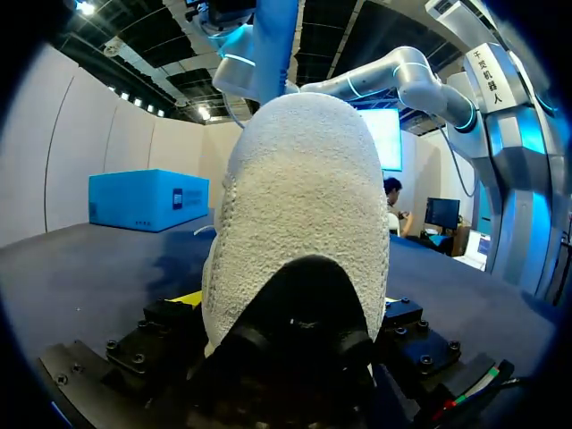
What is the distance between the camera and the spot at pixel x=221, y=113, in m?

4.916 m

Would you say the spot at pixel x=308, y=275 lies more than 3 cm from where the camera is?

yes

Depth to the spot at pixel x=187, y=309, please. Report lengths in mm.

76 mm

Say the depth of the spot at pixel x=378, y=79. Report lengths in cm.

36.9 cm

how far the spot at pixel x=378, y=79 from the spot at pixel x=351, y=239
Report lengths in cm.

55.3 cm

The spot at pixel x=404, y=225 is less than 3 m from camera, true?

yes

